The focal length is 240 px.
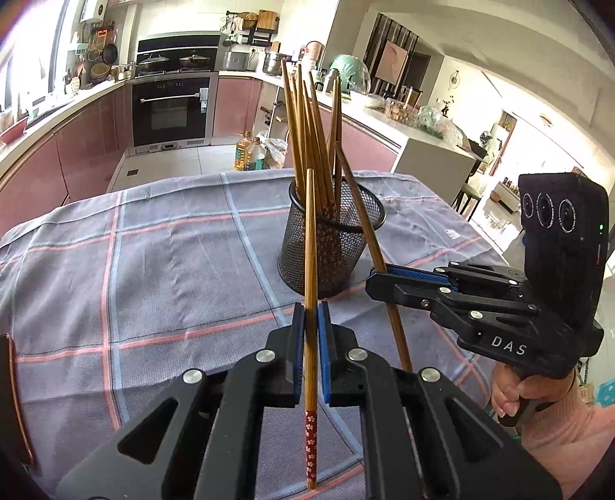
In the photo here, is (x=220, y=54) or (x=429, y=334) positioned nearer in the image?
(x=429, y=334)

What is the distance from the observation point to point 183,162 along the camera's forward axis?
179.1cm

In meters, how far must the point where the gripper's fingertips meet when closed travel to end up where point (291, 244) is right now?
0.10

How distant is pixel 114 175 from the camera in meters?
1.38

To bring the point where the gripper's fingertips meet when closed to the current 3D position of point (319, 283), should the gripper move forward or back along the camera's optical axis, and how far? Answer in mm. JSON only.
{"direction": "forward", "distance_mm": 98}

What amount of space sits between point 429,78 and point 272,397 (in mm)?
5018

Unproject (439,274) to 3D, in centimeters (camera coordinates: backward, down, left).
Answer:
(-14.3, 1.8, -8.8)

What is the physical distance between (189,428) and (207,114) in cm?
245.4

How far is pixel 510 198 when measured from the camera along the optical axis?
3.23m

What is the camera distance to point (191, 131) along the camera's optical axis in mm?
1916

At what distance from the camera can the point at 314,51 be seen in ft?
4.24

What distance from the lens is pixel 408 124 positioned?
0.89 meters

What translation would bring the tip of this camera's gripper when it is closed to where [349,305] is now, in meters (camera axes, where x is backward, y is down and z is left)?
(-0.111, 0.025, -0.043)

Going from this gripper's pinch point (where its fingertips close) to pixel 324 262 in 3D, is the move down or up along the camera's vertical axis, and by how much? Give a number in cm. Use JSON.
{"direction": "up", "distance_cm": 2.3}

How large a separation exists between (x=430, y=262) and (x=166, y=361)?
0.35 metres

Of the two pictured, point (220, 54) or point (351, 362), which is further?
point (220, 54)

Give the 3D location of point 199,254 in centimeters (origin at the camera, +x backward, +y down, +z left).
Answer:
(-24.2, 0.6, 12.2)

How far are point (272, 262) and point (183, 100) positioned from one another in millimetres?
2248

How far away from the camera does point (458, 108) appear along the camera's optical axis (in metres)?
3.68

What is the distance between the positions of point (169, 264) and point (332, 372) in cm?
21.6

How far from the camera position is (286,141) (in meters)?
1.57

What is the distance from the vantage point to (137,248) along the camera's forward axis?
219 mm

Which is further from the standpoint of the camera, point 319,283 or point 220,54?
point 220,54

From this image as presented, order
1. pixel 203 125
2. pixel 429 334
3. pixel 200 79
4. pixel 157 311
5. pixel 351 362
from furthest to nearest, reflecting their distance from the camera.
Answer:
pixel 203 125 > pixel 200 79 > pixel 429 334 > pixel 157 311 > pixel 351 362

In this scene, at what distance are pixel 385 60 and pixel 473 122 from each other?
3.18 meters

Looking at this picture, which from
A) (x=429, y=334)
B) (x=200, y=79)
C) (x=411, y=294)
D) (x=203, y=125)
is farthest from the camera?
(x=203, y=125)

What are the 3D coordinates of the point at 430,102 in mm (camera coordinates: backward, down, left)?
(-3496, -2822, -2341)
